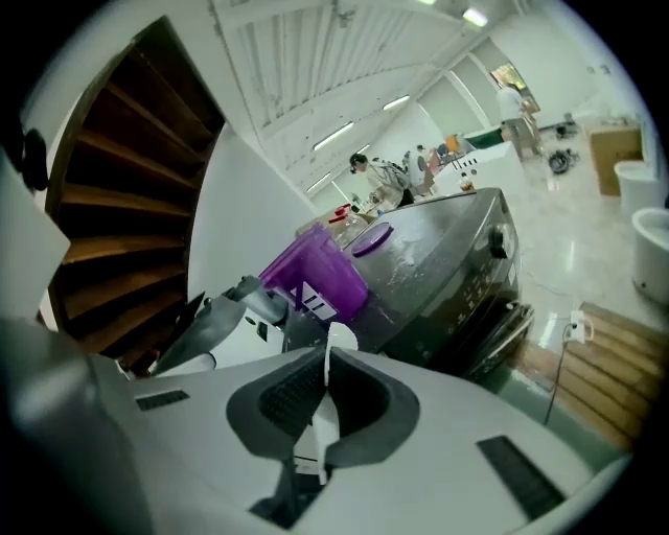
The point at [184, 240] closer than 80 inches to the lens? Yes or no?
yes
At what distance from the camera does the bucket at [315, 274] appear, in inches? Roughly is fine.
about 9 inches
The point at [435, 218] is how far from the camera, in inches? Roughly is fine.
about 12 inches
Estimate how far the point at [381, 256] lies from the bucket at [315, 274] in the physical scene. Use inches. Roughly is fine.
about 8 inches
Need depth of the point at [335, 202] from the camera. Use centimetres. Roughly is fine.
about 613 centimetres
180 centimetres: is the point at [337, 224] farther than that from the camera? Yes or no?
no
